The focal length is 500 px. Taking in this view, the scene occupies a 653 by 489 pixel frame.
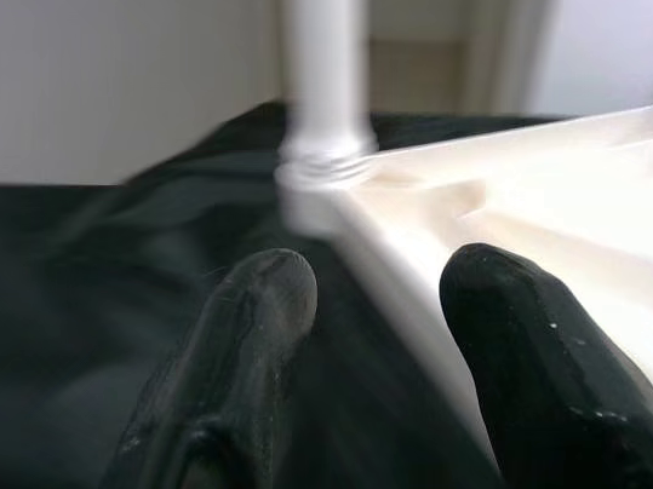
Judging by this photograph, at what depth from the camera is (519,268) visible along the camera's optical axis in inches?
3.11

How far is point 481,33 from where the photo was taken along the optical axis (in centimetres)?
68.4

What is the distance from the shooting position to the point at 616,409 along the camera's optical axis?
0.056 m

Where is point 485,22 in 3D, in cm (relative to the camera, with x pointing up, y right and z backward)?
(30.0, 21.4, -66.5)

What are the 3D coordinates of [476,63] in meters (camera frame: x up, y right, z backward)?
(0.253, 0.211, -0.691)

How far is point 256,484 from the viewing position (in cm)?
6.1

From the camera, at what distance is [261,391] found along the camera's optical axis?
6.2 centimetres

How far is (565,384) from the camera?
0.194 ft

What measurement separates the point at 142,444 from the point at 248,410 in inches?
0.49

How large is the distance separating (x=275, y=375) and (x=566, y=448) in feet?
0.126

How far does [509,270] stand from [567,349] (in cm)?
1.9

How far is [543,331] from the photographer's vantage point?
2.56 inches

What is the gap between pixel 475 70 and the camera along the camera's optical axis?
700mm

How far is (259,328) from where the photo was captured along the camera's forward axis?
6.9 cm

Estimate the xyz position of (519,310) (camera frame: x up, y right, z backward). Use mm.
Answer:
(-9, 27, -70)
